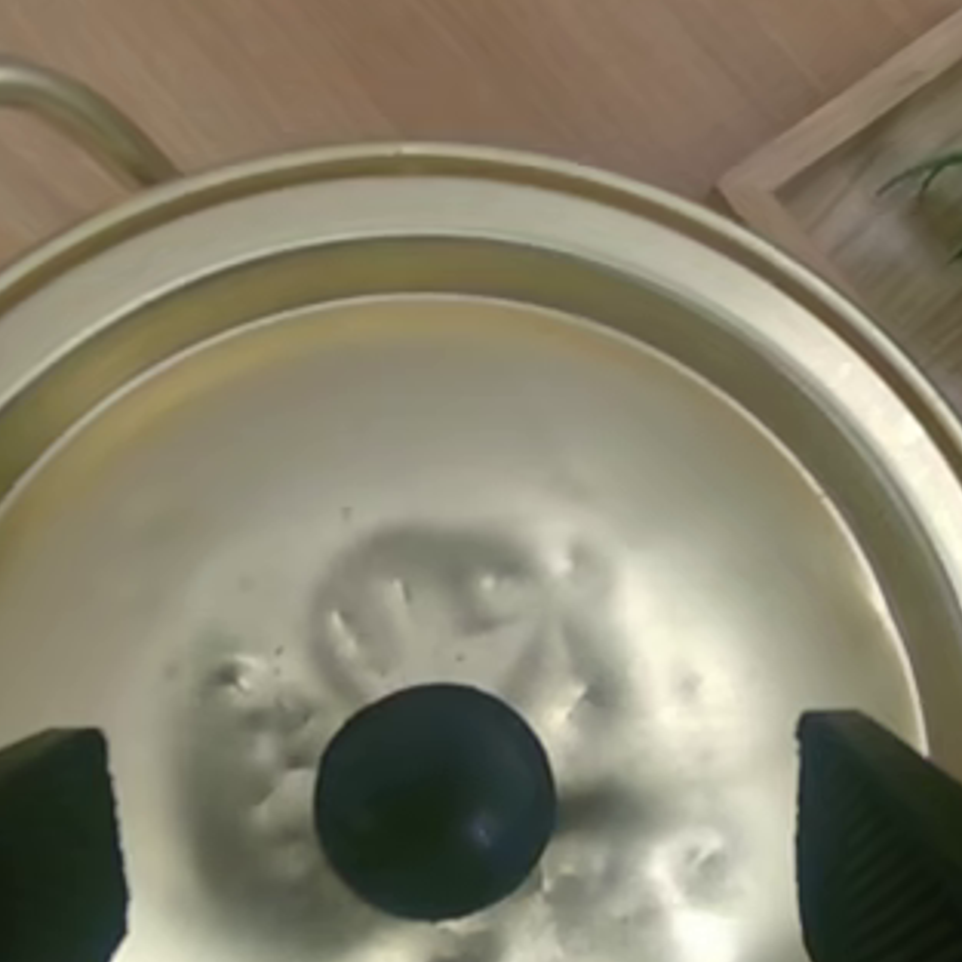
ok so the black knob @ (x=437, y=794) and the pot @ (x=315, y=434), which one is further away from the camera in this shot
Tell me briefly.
Of the two, the black knob @ (x=437, y=794) and the pot @ (x=315, y=434), the farther is the pot.
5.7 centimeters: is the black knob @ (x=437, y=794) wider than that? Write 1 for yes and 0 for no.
0
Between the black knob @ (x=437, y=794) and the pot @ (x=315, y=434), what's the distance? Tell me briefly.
The actual distance between the black knob @ (x=437, y=794) and the pot @ (x=315, y=434) is close to 0.057 meters.
